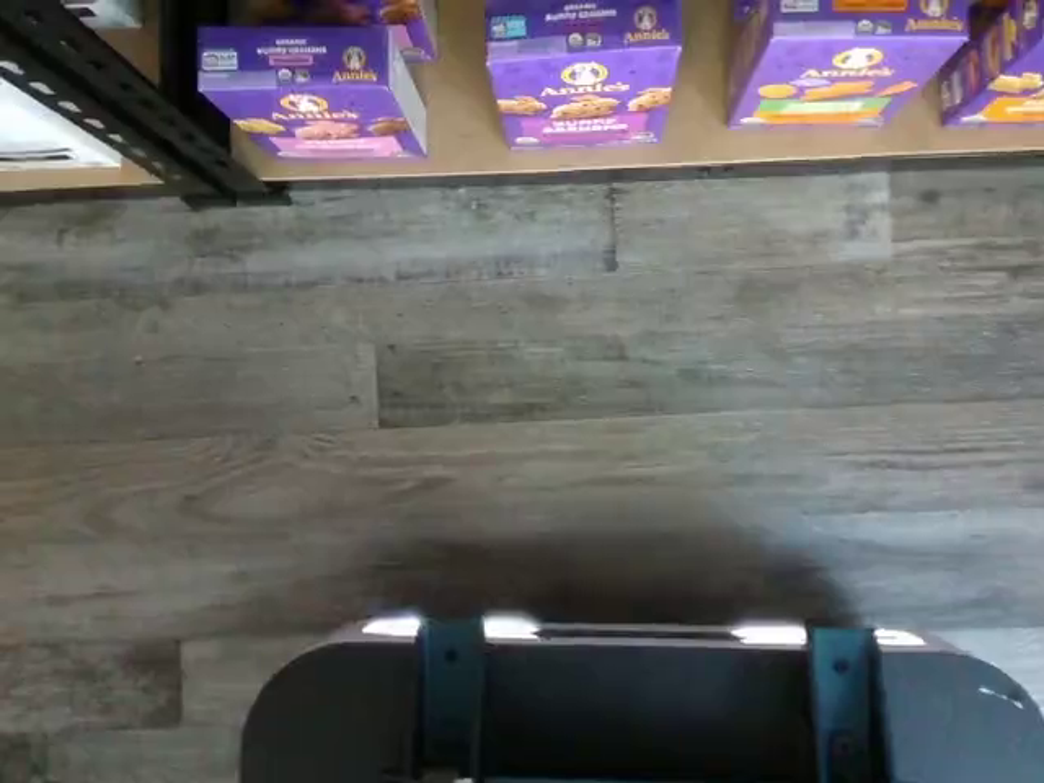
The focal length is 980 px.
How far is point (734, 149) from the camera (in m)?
0.893
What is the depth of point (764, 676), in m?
0.606
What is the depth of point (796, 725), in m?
0.603
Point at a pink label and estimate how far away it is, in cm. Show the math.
Pixel: (379, 145)
Endpoints: (278, 148), (400, 146)
Apparent size = sqrt((400 - 278)^2 + (148 - 146)^2) = 122 px
True size: about 10.6 cm
Distance = focal length * true size / apparent size = 980 * 10.6 / 122 = 85.1 cm
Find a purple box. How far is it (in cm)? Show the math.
Pixel: (581, 72)
Endpoints: (490, 74), (674, 74)
Apparent size = 674 - 490 = 184 px
True size: about 13.8 cm
Distance = focal length * true size / apparent size = 980 * 13.8 / 184 = 73.5 cm
